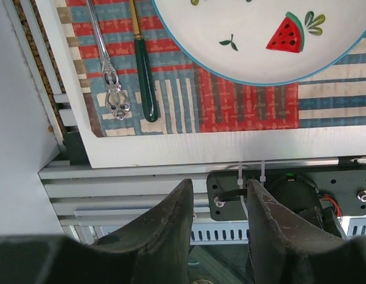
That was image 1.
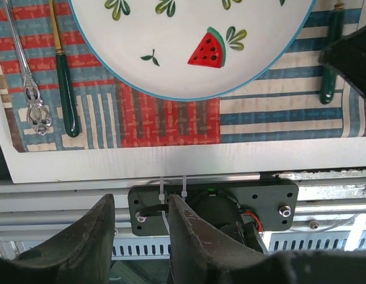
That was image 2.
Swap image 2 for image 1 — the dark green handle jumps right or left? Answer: right
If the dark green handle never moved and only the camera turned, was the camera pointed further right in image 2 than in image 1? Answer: yes
